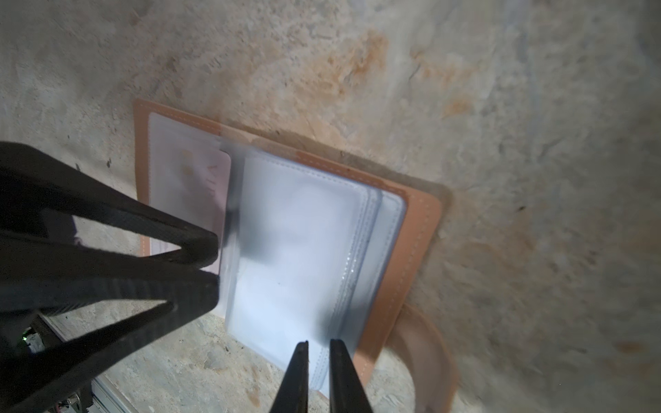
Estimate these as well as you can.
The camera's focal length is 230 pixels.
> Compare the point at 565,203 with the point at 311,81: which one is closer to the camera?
the point at 565,203
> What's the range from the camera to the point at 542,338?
7.7 centimeters
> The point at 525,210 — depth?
7.2 centimeters
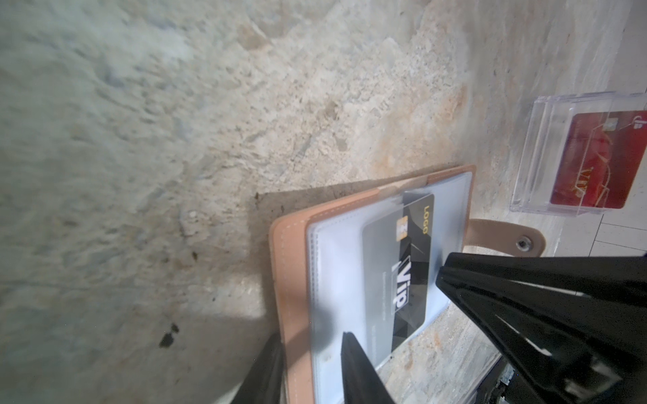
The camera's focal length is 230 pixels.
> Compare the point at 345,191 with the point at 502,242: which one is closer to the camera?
the point at 345,191
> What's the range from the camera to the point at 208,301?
7.2 centimeters
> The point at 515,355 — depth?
11.8 centimeters
